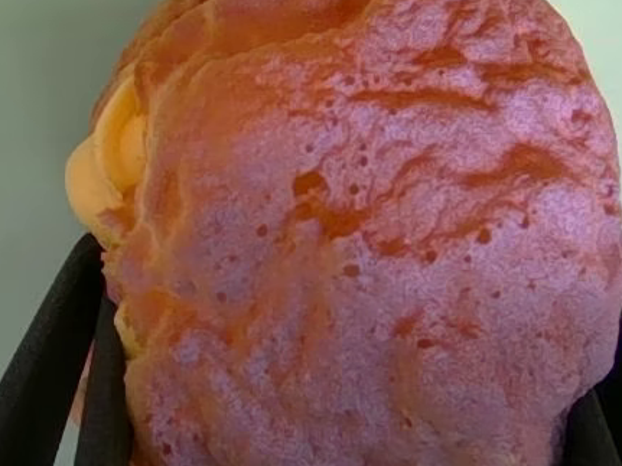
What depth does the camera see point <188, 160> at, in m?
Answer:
About 0.094 meters
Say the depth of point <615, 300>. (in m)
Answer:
About 0.097 meters
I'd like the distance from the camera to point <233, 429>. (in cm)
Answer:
About 9.3 centimeters
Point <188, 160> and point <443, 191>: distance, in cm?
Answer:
About 2.5 centimeters
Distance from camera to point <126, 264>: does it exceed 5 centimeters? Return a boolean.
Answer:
True
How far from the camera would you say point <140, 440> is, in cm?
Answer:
About 10.1 centimeters
